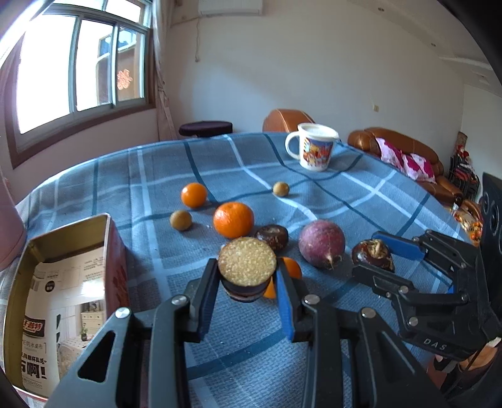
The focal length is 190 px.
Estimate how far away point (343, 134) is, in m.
2.268
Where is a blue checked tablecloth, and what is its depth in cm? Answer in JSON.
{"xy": [157, 188], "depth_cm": 30.7}
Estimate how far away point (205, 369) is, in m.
0.104
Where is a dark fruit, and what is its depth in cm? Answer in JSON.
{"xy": [272, 237], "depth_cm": 20.0}
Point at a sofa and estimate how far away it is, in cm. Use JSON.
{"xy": [402, 154], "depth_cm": 174.3}
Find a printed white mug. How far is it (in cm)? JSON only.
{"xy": [315, 151], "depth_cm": 39.3}
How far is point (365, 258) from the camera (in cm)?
13.1
